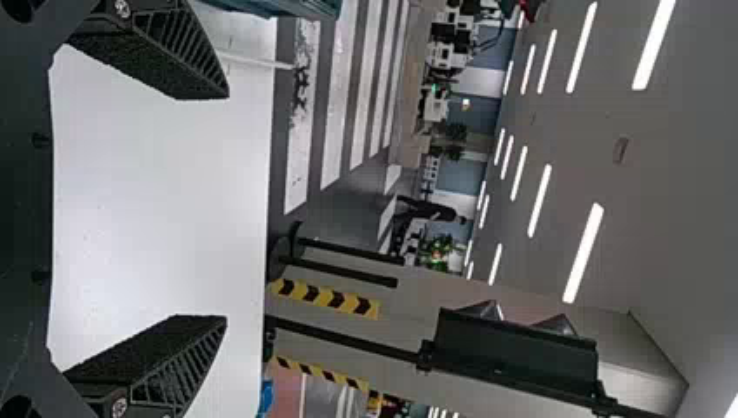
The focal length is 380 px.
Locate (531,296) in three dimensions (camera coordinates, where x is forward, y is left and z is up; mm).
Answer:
(3033, -1310, -725)

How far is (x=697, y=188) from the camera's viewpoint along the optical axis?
2.490 m

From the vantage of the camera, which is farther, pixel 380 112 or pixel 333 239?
pixel 380 112

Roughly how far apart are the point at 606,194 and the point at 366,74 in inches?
110.23

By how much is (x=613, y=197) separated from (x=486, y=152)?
451.34 inches

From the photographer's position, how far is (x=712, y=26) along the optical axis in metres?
2.677

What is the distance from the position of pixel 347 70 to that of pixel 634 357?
312.4 cm

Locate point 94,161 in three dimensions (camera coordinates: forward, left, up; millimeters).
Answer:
(365, 268, 45)

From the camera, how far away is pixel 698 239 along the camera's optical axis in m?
2.375

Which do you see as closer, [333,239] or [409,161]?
[333,239]

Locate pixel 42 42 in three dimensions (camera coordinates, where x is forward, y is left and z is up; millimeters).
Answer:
(126, 110, 56)

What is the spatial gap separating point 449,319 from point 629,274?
2.210m

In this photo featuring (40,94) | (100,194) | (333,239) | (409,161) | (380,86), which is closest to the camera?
(40,94)

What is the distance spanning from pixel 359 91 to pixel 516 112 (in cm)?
773.7

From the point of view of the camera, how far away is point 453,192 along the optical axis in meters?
15.252

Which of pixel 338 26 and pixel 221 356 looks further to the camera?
pixel 338 26

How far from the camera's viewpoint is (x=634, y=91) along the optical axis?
367.5 centimetres

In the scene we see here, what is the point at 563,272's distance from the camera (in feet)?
15.182

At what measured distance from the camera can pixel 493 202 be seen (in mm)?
11234

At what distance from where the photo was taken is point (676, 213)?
2659 millimetres

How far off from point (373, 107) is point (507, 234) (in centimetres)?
505.2

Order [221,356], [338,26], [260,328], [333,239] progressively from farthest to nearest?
[333,239] > [338,26] > [260,328] > [221,356]

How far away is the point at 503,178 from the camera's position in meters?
10.318
